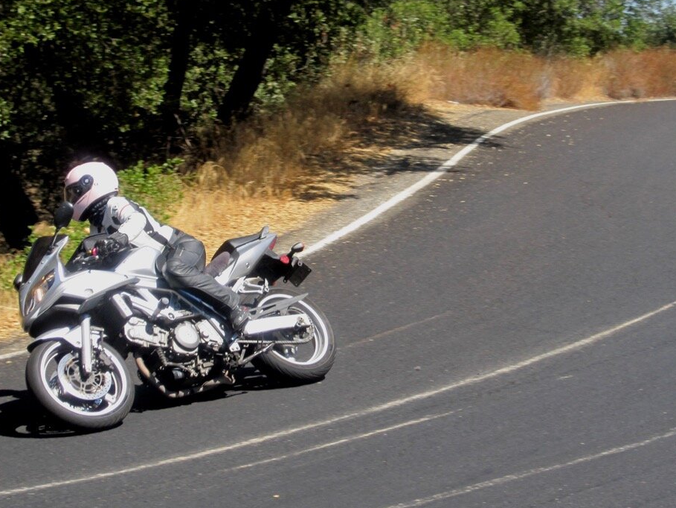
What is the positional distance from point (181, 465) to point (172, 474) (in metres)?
0.14

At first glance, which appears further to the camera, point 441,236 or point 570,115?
point 570,115

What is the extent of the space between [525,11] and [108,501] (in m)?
30.6

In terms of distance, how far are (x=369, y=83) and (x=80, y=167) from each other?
12.6 m

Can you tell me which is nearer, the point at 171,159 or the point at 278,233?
the point at 278,233

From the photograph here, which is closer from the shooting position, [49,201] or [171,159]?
[171,159]

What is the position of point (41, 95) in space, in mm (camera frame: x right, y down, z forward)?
(-4715, -2511, 17676)

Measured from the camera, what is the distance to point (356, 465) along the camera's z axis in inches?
249

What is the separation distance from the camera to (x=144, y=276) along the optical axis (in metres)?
7.50

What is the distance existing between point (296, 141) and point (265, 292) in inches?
336

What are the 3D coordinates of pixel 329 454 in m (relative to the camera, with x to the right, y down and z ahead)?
(-0.05, 1.17, 6.51)

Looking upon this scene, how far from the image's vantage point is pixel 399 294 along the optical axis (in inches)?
403

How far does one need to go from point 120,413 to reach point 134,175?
6.81m

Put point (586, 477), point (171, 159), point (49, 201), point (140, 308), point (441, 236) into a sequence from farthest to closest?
point (49, 201)
point (171, 159)
point (441, 236)
point (140, 308)
point (586, 477)

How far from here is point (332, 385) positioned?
7.90 m

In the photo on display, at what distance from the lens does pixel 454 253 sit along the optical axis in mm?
11645

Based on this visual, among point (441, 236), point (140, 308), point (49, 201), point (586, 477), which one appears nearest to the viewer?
point (586, 477)

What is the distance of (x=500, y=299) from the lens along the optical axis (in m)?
10.0

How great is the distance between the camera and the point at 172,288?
756 centimetres

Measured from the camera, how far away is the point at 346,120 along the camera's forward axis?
18.1m

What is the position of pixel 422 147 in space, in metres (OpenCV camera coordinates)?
(1.30, -1.64, 17.29)

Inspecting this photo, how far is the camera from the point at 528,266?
1111 cm

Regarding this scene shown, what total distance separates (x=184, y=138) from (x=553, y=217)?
23.0ft
